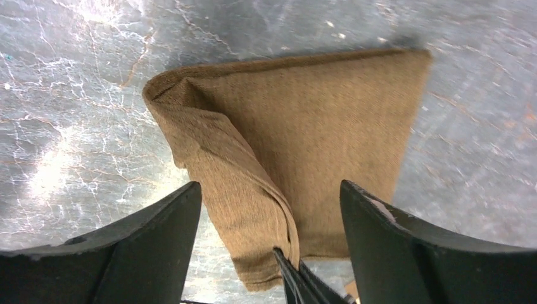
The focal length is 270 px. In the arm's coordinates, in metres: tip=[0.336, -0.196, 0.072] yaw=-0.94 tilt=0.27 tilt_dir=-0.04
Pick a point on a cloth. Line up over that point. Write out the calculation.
Cloth: at (284, 126)
Spot straight below the gripper: (257, 134)
Error right in the picture ≈ 0.019 m
Error up in the picture ≈ 0.004 m
Picture right, in the arm's axes = (cos(yaw), sin(yaw)) = (cos(-0.94), sin(-0.94)) = (0.590, -0.808)
Picture up, in the arm's axes = (-sin(yaw), cos(yaw)) = (0.808, 0.590)
Move = error right · picture right + error up · picture up = 0.019 · (0.590, -0.808) + 0.004 · (0.808, 0.590) = (0.014, -0.013) m
New position = tip + move = (0.336, -0.196) + (0.014, -0.013) = (0.350, -0.209) m
Distance to move = √(0.014² + (-0.013)²) = 0.019 m
Already lined up (within 0.02 m)? 0.019 < 0.02, so yes
